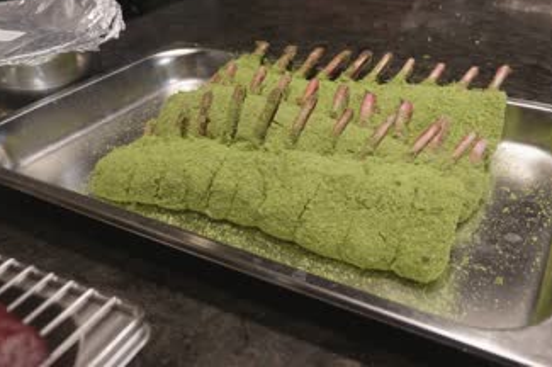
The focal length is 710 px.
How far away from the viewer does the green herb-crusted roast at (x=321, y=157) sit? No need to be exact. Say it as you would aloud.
Fifty-three centimetres
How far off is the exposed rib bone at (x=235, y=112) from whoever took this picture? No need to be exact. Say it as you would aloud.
Fifty-eight centimetres
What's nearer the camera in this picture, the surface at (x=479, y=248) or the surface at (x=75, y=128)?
The surface at (x=479, y=248)
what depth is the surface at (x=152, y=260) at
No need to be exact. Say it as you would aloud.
Forty-nine centimetres
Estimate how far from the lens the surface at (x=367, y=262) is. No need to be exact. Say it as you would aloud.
Forty-eight centimetres
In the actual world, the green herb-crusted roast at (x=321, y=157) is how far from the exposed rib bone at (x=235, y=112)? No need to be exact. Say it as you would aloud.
Ten centimetres
